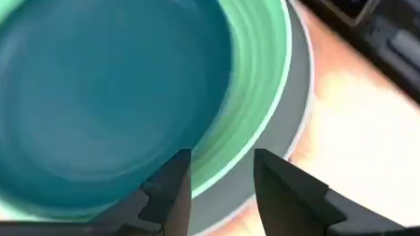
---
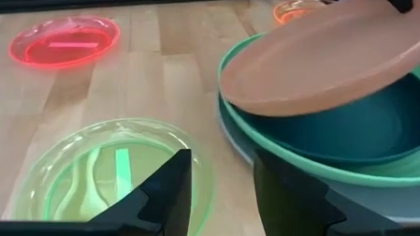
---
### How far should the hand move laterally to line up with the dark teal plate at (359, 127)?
Right 6.1 in.

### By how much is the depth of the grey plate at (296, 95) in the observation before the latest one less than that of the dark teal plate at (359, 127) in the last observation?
3.8 in.

